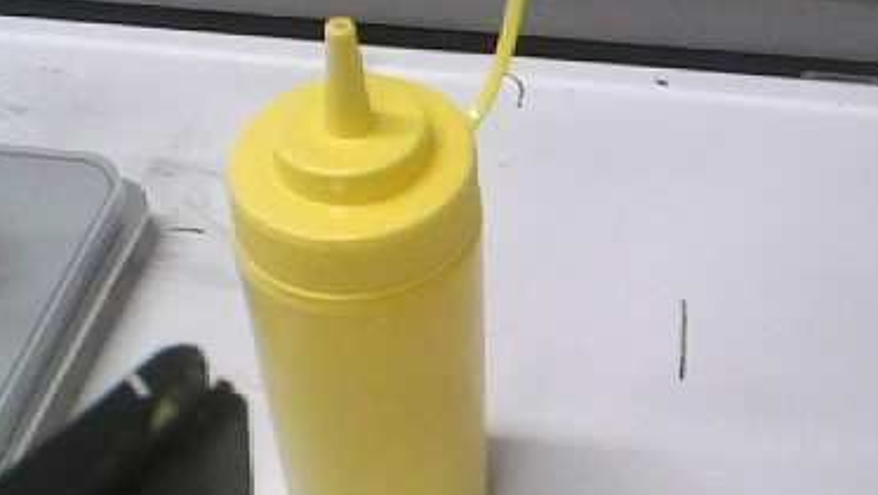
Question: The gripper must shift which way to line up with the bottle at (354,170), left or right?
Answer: left

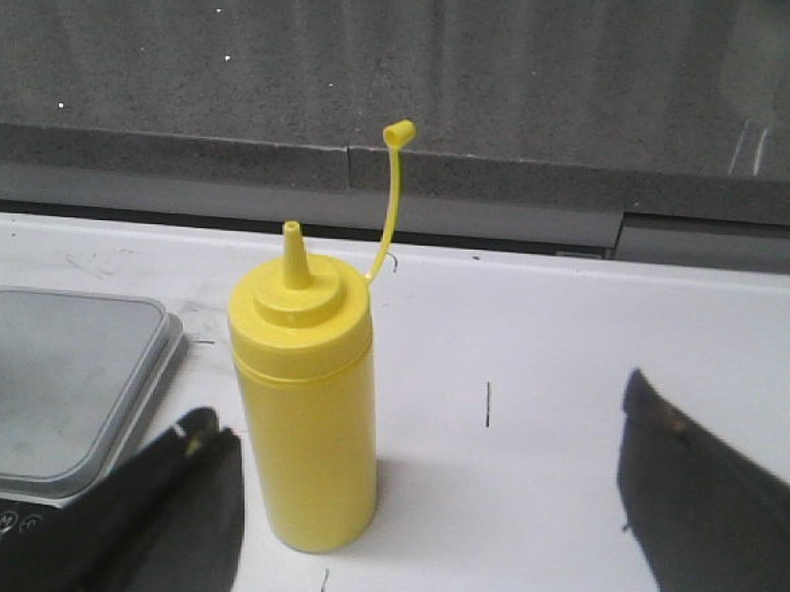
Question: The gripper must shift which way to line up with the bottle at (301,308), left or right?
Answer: left

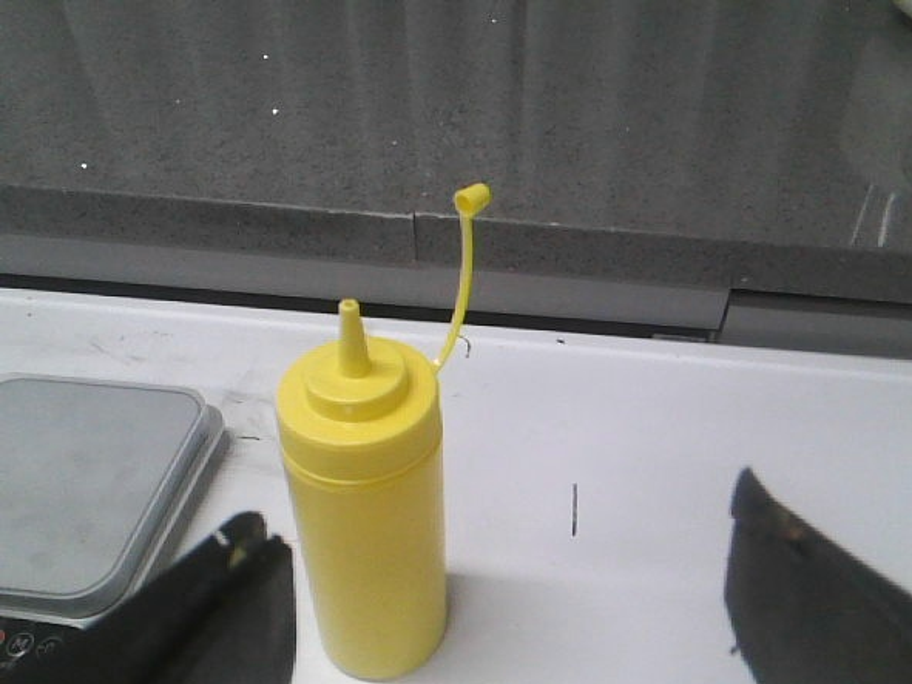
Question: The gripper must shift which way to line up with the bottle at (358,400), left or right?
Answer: left

